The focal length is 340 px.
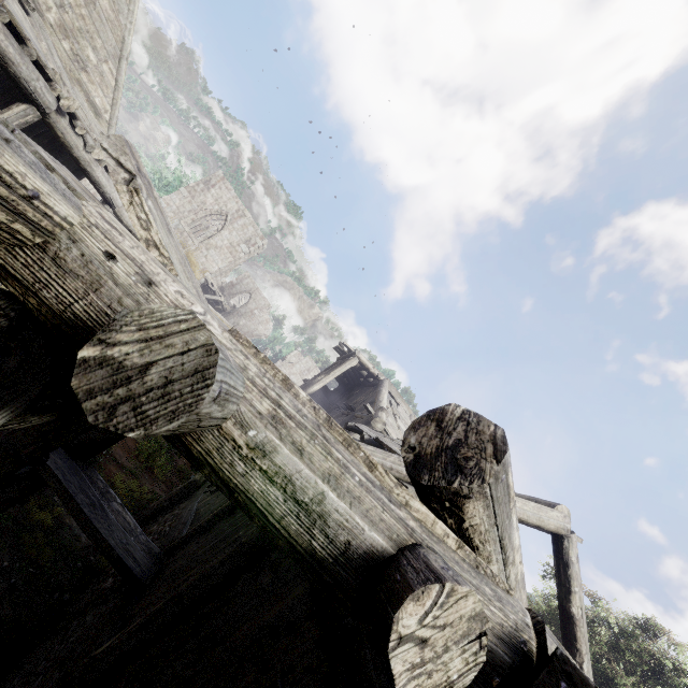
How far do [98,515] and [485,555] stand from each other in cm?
492

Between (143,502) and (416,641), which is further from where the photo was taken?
(143,502)

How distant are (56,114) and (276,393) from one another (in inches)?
468

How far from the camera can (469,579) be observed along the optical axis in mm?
1335

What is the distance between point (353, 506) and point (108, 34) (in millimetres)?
14911

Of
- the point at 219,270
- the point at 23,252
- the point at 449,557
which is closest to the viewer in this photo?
the point at 23,252

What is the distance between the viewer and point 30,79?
7715 millimetres

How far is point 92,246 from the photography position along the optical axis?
116 centimetres

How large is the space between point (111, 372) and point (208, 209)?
27.4m

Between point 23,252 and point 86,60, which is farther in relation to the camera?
point 86,60

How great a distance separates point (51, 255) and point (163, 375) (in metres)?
0.70

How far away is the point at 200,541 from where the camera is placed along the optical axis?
15.8ft

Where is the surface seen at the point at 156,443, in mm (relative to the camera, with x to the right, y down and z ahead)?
(-7664, 4063, 14055)

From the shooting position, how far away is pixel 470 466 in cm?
141

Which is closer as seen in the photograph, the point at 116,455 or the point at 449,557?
the point at 449,557

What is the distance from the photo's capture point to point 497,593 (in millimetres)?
1396

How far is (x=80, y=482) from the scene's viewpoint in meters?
4.58

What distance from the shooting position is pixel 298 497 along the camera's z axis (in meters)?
1.17

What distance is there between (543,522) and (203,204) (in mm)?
26439

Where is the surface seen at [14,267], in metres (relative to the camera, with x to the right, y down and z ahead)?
(-1.03, -0.24, 1.08)

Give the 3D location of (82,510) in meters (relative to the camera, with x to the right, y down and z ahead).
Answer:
(-3.26, 2.07, 4.28)

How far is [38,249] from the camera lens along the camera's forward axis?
1.09 m

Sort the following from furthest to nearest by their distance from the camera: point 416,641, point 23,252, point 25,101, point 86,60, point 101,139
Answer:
point 86,60 → point 25,101 → point 101,139 → point 23,252 → point 416,641
